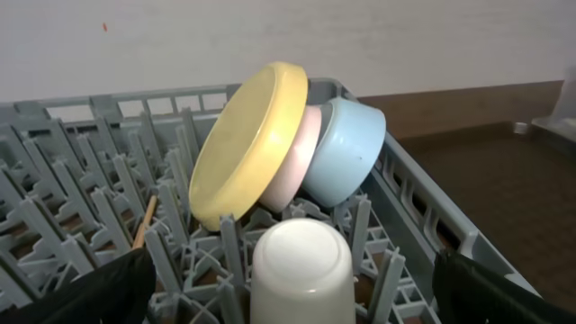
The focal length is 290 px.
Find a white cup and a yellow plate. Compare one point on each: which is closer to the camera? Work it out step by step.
White cup: at (302, 279), depth: about 15.4 cm
Yellow plate: at (253, 133), depth: about 22.8 cm
Compare the depths: 15.4 < 22.8
Answer: white cup
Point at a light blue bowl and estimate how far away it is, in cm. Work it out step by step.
Location: (353, 130)
Edges: (332, 205), (357, 102)
Size in pixels = sqrt((357 - 332)^2 + (205 - 102)^2) = 106 px
Actual size: about 10.3 cm
Depth = focal length * actual size / size in pixels = 290 * 10.3 / 106 = 28.2 cm
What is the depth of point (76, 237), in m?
0.198
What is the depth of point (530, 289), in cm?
15.2
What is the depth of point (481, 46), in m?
0.632
